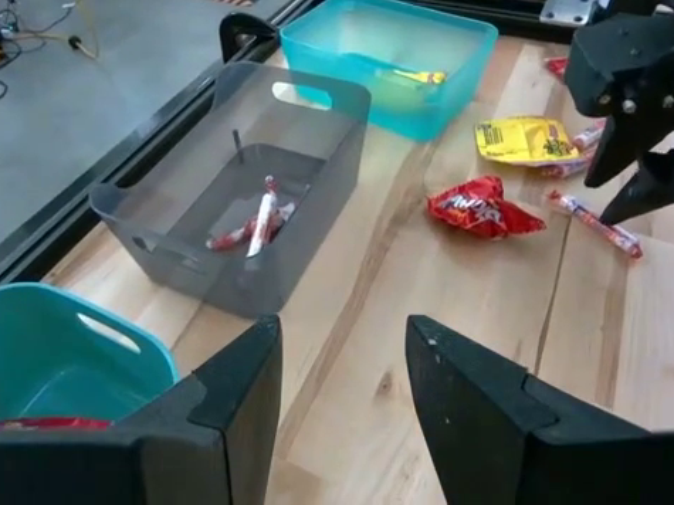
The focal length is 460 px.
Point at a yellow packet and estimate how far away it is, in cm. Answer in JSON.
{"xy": [518, 141], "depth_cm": 40.9}
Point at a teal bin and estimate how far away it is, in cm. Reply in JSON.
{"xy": [33, 355], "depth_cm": 28.7}
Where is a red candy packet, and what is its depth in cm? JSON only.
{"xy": [471, 206], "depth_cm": 34.6}
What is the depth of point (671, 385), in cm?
27.7
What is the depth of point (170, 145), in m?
0.448
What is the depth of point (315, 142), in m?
0.423
